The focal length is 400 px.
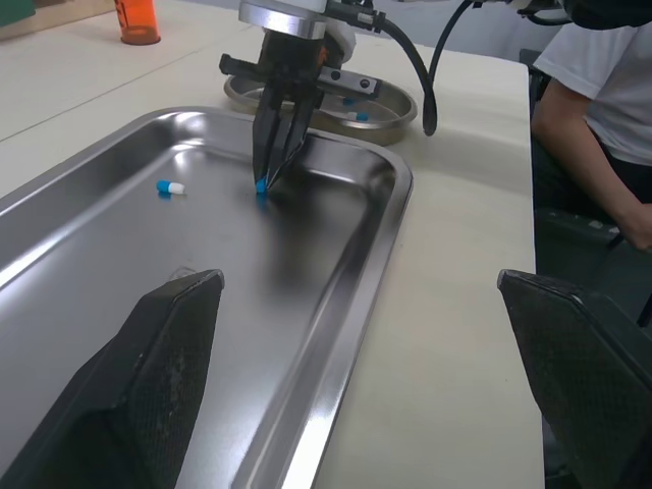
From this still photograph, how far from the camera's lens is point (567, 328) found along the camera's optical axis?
74mm

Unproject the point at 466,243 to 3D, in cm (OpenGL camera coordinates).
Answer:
(9.0, 0.0, -26.2)

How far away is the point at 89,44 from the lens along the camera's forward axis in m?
0.480

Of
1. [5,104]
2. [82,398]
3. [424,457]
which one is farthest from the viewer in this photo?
[5,104]

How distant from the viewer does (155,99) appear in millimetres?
381

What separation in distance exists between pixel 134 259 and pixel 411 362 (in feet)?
0.528

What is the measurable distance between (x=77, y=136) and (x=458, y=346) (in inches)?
12.76

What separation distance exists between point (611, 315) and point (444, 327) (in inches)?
5.67

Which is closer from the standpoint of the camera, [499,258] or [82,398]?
[82,398]

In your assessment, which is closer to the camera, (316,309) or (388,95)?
(316,309)

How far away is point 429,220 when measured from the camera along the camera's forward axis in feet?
0.907

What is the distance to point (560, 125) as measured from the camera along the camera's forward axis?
0.798 meters

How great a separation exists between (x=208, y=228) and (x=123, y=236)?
4.9 cm

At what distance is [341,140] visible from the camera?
0.973 feet

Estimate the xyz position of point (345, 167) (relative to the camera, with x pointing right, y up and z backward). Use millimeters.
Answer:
(13, 57, -297)

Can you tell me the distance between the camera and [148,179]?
28.3 centimetres

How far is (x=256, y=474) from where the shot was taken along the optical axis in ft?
0.484

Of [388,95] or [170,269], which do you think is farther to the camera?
[388,95]

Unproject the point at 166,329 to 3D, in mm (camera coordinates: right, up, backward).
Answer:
(-27, -14, -68)

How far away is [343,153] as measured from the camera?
294mm

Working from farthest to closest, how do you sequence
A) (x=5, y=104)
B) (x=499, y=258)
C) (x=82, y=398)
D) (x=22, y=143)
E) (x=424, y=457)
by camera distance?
1. (x=5, y=104)
2. (x=22, y=143)
3. (x=499, y=258)
4. (x=424, y=457)
5. (x=82, y=398)

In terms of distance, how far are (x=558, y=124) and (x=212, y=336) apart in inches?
35.40

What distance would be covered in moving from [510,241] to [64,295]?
26.8 centimetres
